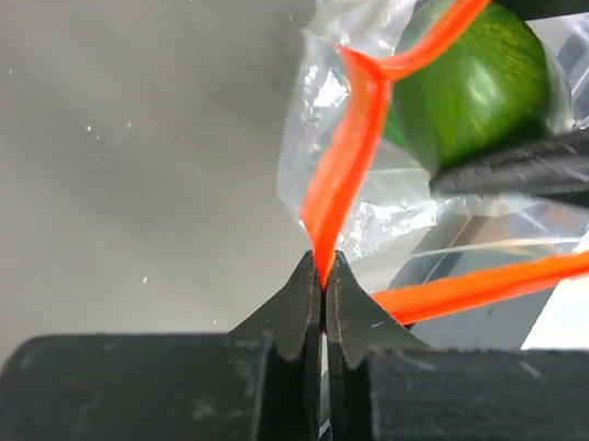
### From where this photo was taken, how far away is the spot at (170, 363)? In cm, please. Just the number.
3.4

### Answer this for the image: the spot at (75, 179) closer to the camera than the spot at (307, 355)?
no

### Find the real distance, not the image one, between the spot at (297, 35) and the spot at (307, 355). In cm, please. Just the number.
26.3

